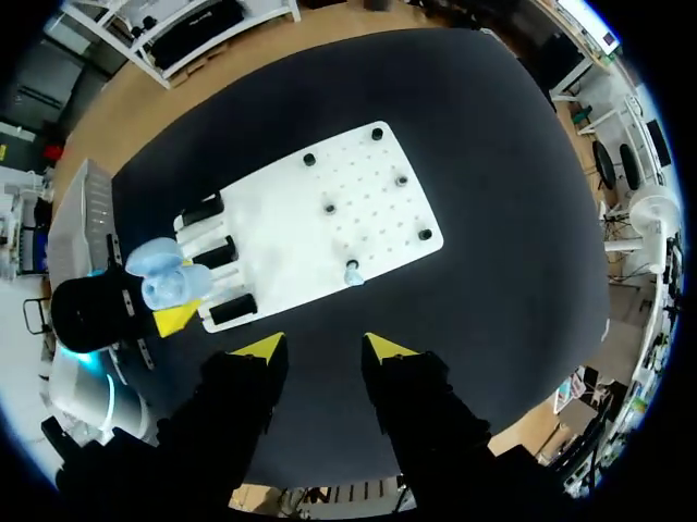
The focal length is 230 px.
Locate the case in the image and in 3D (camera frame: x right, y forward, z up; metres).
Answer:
(169,277), at (-0.097, 0.110, -0.014)

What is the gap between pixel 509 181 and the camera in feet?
0.724

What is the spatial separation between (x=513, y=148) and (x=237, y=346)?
447 millimetres

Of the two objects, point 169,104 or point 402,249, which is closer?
point 402,249

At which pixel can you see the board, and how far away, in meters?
[327, 207], 0.228 meters

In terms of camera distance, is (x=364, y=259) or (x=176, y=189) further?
(x=176, y=189)

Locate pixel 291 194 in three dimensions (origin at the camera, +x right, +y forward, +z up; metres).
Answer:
(-0.046, 0.240, 0.065)

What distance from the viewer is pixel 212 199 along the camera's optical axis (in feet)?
0.745

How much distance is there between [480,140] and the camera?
0.225m

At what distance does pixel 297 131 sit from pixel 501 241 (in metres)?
0.277

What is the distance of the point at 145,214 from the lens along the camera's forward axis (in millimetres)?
268

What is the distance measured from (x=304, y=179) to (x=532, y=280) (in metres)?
0.310

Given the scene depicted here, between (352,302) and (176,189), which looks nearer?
(352,302)

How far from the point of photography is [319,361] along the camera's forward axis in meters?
0.240

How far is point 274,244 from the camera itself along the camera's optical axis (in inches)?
9.47

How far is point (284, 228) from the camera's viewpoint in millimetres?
240

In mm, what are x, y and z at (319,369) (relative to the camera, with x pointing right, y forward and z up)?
(-16, 239, -131)

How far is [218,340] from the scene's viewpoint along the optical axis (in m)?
0.251

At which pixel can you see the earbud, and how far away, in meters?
(352, 275), 0.201 meters

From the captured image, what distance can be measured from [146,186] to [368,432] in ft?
1.610
